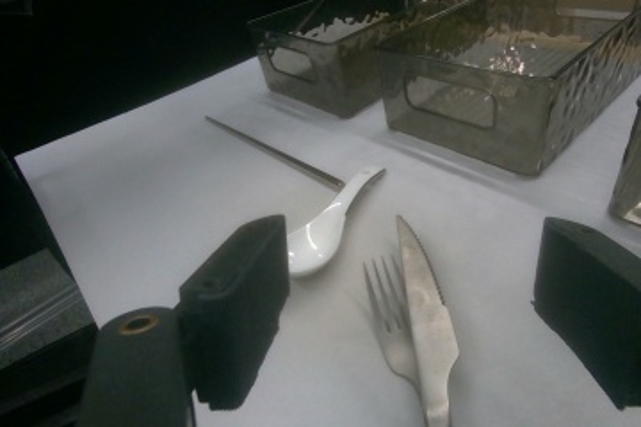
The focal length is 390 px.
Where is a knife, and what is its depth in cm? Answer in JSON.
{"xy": [437, 347], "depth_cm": 17.9}
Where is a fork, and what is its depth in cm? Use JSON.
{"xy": [389, 305], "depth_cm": 22.0}
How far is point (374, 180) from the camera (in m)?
0.31
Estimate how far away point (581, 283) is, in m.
0.08
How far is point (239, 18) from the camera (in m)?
0.74
